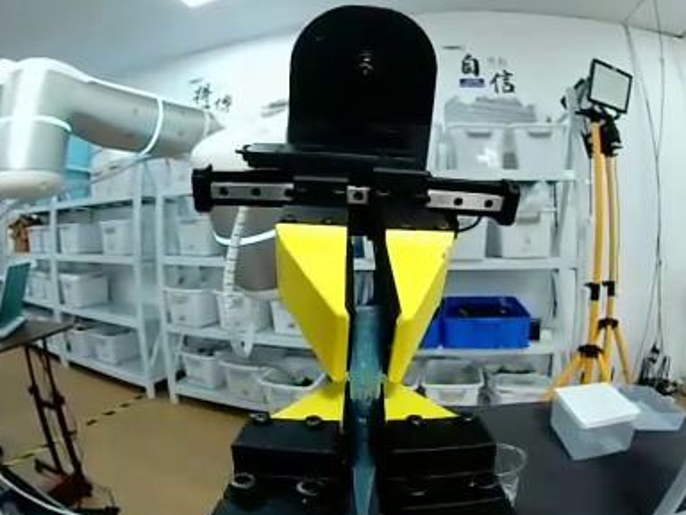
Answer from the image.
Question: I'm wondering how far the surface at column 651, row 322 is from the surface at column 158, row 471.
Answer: 302 cm.

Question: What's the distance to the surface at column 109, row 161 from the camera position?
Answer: 242 cm.

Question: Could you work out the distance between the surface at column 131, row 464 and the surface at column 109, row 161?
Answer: 212 cm.

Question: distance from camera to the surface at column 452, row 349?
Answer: 167 cm.

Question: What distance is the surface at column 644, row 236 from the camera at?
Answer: 187 cm.

